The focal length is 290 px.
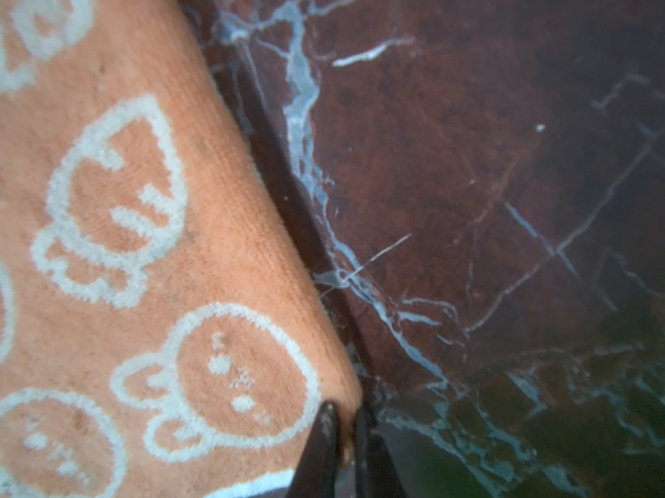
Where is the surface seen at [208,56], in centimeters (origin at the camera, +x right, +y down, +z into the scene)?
(-3.2, -4.7, 7.7)

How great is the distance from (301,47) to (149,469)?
0.462ft

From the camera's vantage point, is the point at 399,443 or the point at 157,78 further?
the point at 399,443

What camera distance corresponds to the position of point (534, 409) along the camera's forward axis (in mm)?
89

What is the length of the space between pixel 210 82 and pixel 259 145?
19mm

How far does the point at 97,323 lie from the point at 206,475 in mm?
63

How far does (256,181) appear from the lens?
0.266 ft

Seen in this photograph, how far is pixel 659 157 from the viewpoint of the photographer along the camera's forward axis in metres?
0.07

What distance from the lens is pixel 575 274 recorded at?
79mm

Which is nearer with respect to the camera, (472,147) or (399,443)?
(472,147)

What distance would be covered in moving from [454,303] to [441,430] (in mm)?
43

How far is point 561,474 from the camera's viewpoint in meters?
0.09

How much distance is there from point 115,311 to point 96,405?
0.121 ft

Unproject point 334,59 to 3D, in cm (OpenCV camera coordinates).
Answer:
(0.1, -4.5, 7.4)

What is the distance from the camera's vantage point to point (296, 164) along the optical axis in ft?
0.26

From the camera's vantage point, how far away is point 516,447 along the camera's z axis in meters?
0.09

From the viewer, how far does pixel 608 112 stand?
0.07 meters

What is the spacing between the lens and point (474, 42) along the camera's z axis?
69mm

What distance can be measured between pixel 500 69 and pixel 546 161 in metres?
0.03

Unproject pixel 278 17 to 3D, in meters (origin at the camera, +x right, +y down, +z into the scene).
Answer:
(-0.013, -0.054, 0.073)
